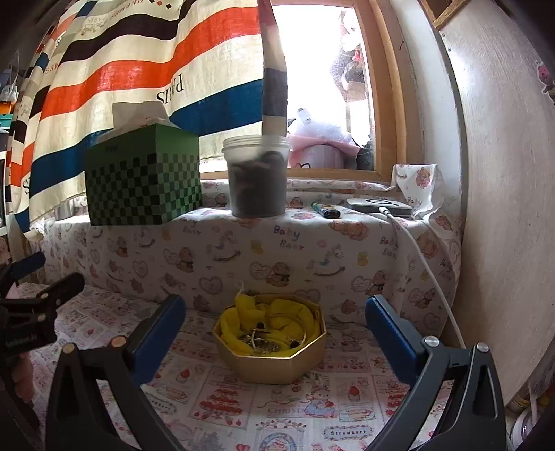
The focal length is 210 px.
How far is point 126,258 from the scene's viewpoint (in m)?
0.290

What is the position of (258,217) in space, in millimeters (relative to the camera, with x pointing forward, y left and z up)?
(269, 22, 21)

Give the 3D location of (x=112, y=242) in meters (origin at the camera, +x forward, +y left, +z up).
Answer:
(0.284, 0.279, -0.014)

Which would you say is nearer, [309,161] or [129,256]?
[129,256]

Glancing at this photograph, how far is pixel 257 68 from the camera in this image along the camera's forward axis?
21.9 centimetres

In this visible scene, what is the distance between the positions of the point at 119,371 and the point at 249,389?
6.39 inches

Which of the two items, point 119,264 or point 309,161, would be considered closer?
point 119,264

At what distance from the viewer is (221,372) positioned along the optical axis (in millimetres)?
185

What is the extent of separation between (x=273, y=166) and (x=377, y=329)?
0.220 m

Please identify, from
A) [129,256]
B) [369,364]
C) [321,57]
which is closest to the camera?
[369,364]

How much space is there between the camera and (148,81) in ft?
0.955

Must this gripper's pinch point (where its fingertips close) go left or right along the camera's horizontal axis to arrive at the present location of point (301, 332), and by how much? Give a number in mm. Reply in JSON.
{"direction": "right", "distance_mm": 29}

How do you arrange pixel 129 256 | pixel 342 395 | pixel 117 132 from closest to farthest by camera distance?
pixel 342 395 → pixel 117 132 → pixel 129 256

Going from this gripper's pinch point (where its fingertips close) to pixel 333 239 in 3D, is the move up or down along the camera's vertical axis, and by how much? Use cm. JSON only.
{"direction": "up", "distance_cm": 3.0}

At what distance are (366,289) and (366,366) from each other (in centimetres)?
10.0

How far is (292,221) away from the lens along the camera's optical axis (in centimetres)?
24.9

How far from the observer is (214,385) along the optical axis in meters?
0.165

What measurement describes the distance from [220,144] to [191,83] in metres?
0.123

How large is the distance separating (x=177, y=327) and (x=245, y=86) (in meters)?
0.291

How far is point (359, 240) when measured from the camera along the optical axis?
0.784 ft

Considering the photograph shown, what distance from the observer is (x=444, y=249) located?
0.204 m

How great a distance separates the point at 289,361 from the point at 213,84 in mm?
361

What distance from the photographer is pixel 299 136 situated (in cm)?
40.7

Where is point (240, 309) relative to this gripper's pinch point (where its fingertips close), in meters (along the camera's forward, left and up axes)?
(0.105, 0.042, -0.051)

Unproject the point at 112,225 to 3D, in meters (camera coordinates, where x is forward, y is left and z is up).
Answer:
(0.276, 0.270, 0.014)

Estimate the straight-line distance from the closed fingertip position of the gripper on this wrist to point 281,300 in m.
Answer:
0.146

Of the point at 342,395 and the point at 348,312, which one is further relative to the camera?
the point at 348,312
